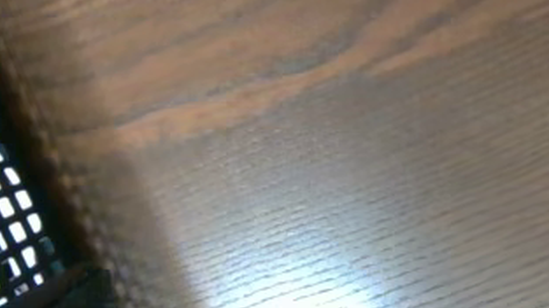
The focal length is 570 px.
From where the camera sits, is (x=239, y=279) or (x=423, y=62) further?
(x=239, y=279)

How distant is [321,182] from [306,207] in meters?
0.015

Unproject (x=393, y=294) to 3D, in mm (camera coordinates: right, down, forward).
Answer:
(59, 69, 283)

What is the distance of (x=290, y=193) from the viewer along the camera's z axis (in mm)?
282

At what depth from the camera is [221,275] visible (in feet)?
0.967

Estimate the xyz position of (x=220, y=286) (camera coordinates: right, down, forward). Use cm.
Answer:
(-2.6, 6.6, 29.6)

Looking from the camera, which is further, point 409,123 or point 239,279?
point 239,279

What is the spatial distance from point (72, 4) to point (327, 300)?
0.192 meters

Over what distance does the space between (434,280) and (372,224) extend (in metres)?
0.041

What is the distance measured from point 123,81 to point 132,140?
30 mm

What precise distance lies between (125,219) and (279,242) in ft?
0.258

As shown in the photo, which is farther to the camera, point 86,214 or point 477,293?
point 86,214

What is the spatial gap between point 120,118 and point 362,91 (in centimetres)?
12.0

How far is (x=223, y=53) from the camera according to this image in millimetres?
276

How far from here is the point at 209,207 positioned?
0.951 ft

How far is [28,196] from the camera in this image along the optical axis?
282 millimetres

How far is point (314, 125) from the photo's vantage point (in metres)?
0.275

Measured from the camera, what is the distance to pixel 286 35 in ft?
0.885

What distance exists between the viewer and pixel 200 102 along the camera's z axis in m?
0.282

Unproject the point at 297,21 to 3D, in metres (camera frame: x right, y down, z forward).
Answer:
(0.011, -0.063, 0.268)

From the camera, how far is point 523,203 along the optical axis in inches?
10.43
